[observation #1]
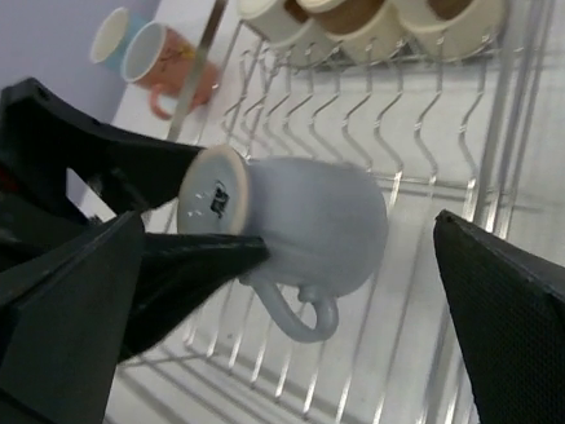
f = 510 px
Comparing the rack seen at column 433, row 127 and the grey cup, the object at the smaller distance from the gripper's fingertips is the grey cup.
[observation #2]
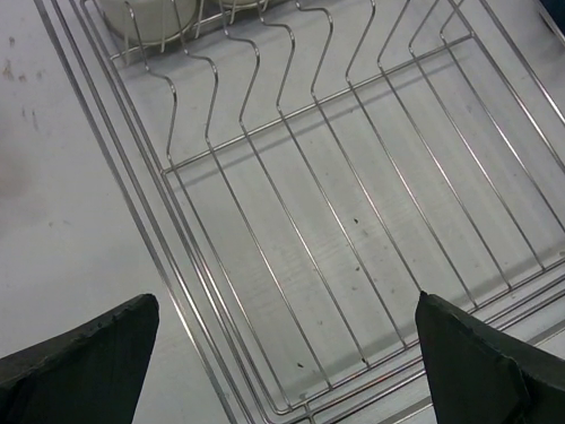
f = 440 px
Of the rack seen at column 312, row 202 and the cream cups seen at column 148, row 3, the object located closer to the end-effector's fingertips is the rack.
